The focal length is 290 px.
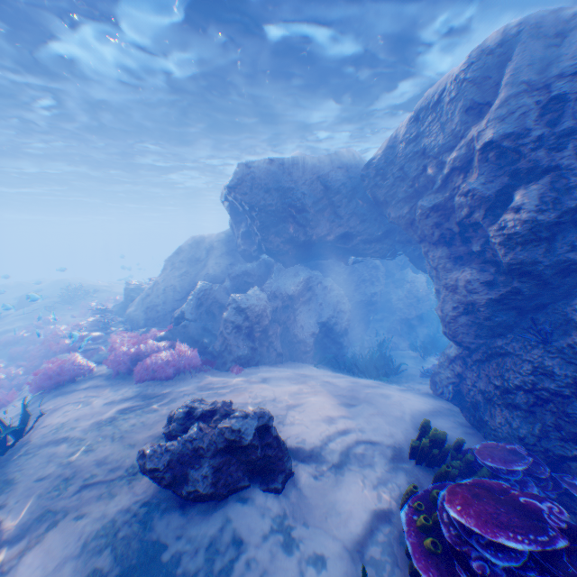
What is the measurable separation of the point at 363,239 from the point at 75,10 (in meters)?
11.4

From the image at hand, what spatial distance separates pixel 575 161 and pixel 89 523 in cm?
927

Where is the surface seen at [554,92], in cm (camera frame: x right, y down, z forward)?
(479, -354, 520)

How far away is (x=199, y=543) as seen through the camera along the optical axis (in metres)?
3.49

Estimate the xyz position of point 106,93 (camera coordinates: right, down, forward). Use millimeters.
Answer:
(-8255, -8869, 13109)

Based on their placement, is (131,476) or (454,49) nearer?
(131,476)

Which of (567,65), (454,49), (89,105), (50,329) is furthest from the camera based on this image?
(50,329)

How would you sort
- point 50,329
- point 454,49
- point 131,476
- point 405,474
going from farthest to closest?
point 50,329 > point 454,49 > point 405,474 > point 131,476

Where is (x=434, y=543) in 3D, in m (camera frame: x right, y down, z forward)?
(1.70, 2.97, 3.37)

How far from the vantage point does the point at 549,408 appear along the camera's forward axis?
512cm

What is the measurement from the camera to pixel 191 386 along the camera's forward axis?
23.9ft

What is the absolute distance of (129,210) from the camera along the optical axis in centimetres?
4803

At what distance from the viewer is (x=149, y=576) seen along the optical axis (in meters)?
3.19

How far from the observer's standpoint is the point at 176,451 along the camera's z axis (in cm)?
398

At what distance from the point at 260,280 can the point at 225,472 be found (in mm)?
8567

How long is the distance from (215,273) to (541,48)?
11.3 meters

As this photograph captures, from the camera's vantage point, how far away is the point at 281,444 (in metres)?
4.37

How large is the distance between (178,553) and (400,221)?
8.82 meters

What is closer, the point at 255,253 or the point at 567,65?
the point at 567,65

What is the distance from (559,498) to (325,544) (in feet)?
13.2

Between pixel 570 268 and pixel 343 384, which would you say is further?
pixel 343 384

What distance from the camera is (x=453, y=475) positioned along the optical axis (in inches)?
182

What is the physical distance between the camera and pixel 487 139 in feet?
19.1
